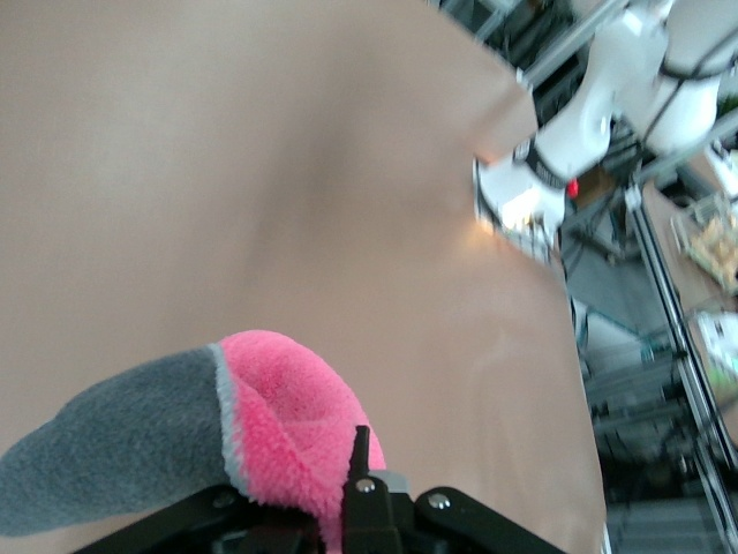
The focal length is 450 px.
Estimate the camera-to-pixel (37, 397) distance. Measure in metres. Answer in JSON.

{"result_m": 0.379}

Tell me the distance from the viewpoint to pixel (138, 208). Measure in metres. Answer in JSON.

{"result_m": 0.510}

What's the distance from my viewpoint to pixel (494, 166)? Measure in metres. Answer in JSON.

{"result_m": 0.959}

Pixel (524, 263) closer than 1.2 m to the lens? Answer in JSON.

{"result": true}

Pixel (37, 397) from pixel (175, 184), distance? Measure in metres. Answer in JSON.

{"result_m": 0.283}

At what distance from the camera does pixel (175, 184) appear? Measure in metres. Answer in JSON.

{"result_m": 0.552}

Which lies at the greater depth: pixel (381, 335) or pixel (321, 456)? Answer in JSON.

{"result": "pixel (381, 335)"}

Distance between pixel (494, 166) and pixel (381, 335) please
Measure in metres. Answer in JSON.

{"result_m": 0.526}

